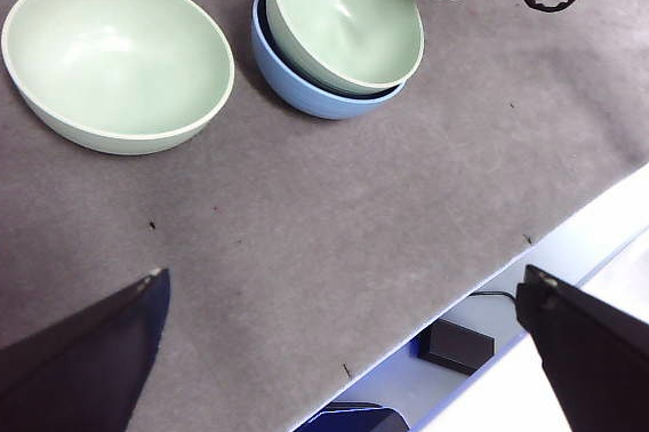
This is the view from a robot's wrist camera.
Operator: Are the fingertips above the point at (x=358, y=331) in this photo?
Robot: yes
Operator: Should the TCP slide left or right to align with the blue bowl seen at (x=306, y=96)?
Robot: left
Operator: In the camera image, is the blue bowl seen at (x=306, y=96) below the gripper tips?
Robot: no
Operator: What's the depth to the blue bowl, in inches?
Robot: 15.2
